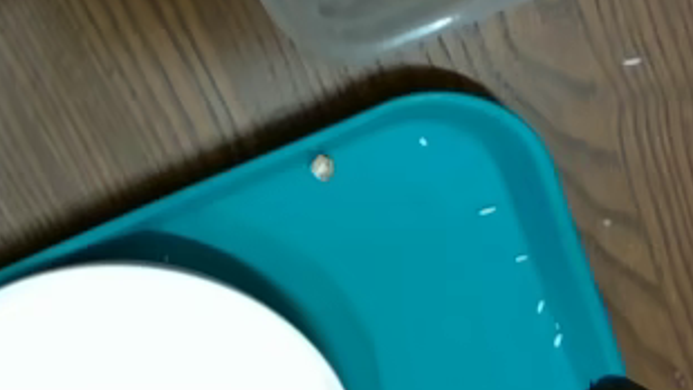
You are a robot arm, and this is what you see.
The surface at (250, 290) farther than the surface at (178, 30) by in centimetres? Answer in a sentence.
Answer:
Depth difference is 4.1 cm.
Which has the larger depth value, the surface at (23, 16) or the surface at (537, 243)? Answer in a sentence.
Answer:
It would be the surface at (537, 243).
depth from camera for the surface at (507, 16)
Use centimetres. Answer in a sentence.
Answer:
The surface at (507, 16) sits about 26.7 cm away.
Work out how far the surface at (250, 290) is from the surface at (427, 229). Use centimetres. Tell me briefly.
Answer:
Just about 7.2 cm.
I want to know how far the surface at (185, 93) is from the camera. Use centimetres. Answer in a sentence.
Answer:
That's 25.5 cm.
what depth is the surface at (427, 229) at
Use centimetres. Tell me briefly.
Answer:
Maybe 29.0 cm.
